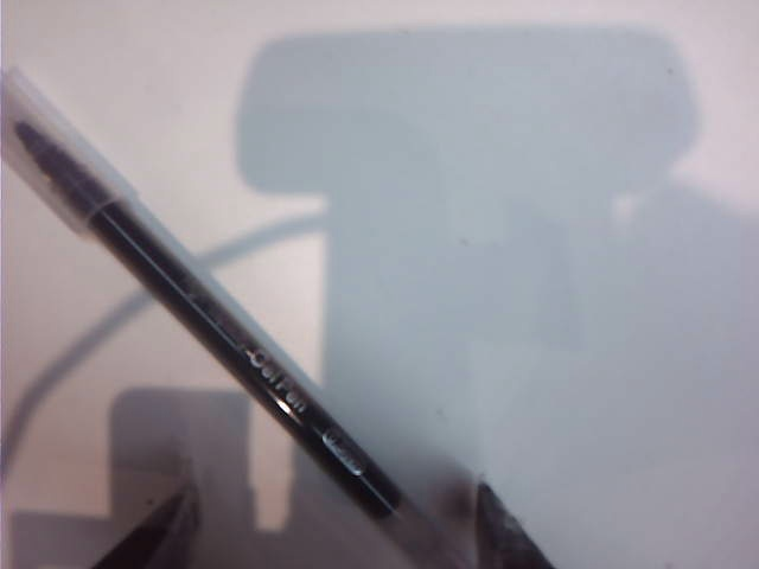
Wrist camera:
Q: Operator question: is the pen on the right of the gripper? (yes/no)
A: no
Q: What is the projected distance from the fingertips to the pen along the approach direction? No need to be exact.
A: 4cm
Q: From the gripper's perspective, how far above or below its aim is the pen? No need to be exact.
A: up 5cm
